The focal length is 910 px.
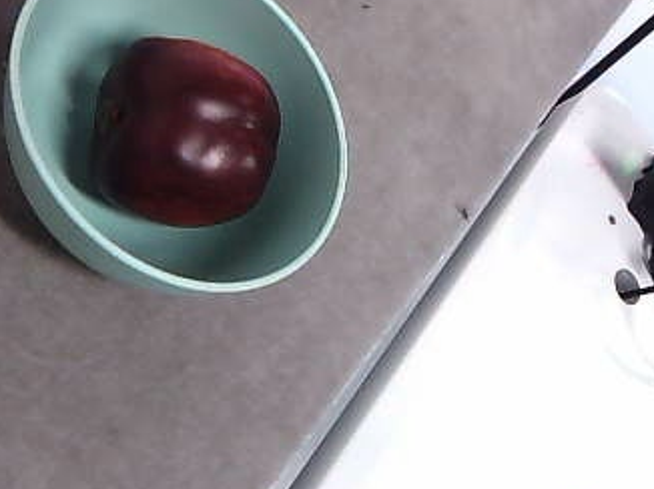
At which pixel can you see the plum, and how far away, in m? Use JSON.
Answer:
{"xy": [189, 135], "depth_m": 0.292}

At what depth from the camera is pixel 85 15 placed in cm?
32.1

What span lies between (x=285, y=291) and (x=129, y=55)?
113 millimetres

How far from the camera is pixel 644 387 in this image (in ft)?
1.553

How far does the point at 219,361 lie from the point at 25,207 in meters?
0.089

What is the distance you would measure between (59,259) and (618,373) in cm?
29.0

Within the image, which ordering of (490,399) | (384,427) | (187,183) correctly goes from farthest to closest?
(490,399) → (384,427) → (187,183)

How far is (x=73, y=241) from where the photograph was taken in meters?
0.283

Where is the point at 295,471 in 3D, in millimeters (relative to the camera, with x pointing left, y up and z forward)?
(12, -88, 346)

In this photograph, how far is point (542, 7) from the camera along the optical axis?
52.5 centimetres

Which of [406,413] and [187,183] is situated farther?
[406,413]

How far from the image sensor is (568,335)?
0.452 meters

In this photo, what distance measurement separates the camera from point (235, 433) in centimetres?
33.3

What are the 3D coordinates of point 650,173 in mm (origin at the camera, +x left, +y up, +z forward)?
(-176, 38, 509)

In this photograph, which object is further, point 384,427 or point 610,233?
point 610,233

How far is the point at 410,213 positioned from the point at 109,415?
0.175m

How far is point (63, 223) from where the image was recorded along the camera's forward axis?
0.274 metres

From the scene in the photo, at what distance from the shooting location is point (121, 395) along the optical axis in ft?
1.024
